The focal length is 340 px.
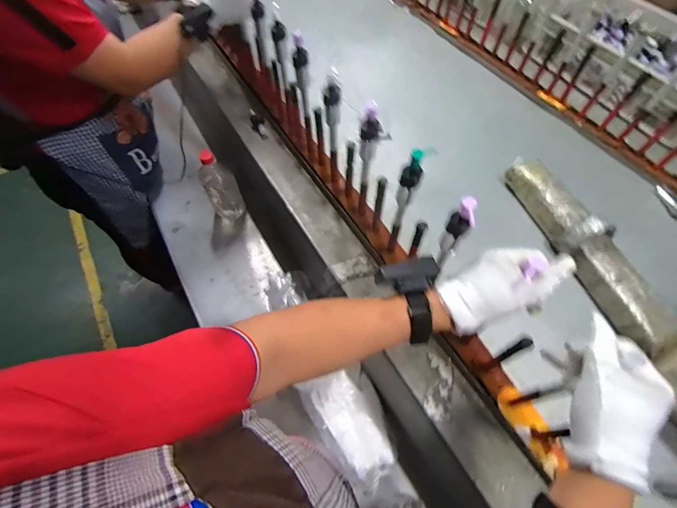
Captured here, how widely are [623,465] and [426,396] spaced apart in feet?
0.874

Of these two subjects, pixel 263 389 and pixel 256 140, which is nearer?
pixel 263 389

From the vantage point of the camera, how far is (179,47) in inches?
25.75

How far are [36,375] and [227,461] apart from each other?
12.0 cm

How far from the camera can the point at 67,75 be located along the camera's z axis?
23.32 inches

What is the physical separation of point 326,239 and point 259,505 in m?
0.490

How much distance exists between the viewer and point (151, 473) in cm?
18.1

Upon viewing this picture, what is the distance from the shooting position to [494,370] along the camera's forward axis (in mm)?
518

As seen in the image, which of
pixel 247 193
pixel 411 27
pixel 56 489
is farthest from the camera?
pixel 411 27

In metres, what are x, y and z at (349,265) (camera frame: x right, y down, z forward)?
(0.020, 0.022, 0.638)

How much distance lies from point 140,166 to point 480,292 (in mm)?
840

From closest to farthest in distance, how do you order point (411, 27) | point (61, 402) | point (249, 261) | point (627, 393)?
point (61, 402) → point (627, 393) → point (249, 261) → point (411, 27)

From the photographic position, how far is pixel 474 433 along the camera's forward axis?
0.512 m

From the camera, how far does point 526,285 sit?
0.345 metres

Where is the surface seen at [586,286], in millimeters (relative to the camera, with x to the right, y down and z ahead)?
(450, 59, 613)

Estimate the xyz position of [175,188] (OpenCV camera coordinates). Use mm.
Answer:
(-434, -175, 901)

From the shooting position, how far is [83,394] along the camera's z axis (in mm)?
183

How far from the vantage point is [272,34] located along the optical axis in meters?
0.632

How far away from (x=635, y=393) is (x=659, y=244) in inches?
25.97

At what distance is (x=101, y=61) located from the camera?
590 millimetres

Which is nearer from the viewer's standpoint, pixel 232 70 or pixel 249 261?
pixel 249 261

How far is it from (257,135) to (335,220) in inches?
11.69
